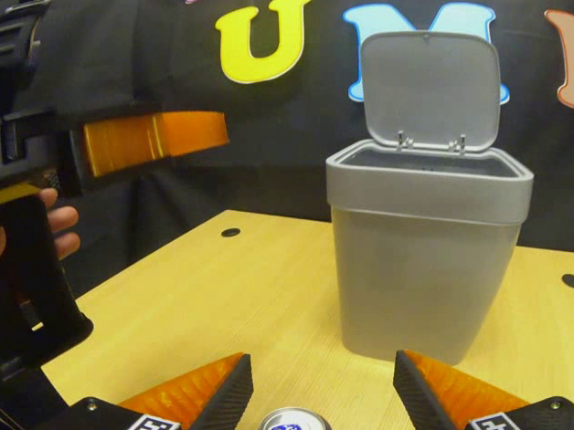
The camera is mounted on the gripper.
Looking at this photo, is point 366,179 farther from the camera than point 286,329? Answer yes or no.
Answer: no
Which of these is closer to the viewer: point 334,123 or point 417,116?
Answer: point 417,116
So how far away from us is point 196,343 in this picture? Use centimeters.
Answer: 39.4 centimeters
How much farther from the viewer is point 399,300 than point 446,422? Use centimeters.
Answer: 21.5 centimeters
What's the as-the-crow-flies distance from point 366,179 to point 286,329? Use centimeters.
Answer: 29.7 centimeters
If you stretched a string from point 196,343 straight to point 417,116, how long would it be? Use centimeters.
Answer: 49.9 centimeters
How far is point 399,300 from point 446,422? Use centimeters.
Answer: 22.6 centimeters
